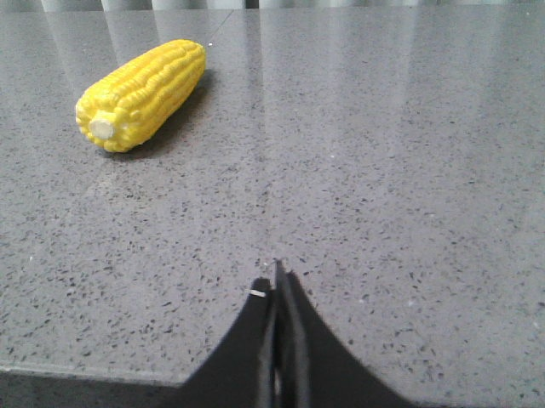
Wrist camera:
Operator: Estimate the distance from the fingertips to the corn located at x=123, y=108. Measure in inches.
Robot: 7.6 inches
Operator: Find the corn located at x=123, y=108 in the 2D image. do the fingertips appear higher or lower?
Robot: lower
